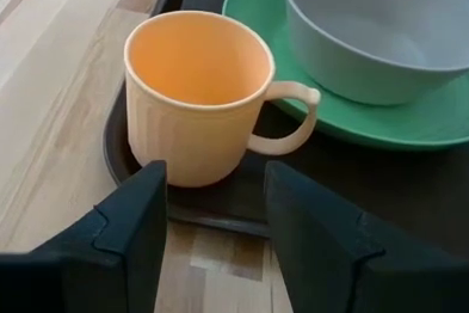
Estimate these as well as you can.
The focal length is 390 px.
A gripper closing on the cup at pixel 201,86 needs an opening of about 111 mm.
